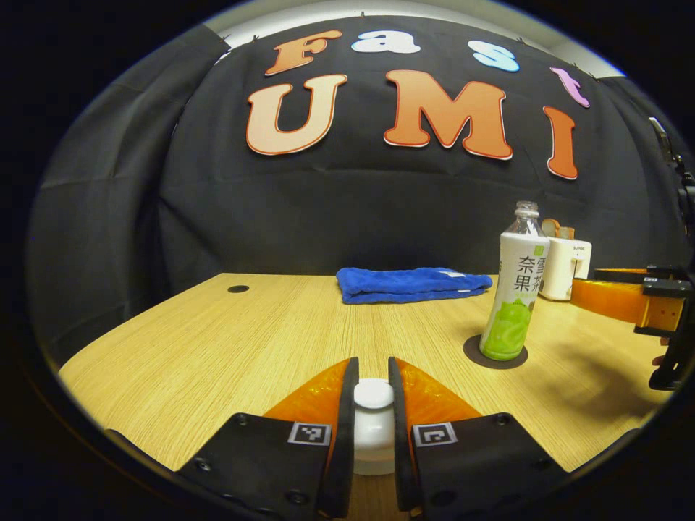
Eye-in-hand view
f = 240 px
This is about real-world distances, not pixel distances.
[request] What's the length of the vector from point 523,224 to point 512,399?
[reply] Roughly 23.1 centimeters in a straight line.
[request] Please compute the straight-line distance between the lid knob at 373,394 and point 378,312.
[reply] They're about 36.0 centimeters apart.
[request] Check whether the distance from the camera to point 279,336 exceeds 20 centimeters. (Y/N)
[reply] Y.
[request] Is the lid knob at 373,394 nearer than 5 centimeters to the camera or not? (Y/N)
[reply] N.
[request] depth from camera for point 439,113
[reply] About 48.4 centimeters from the camera.
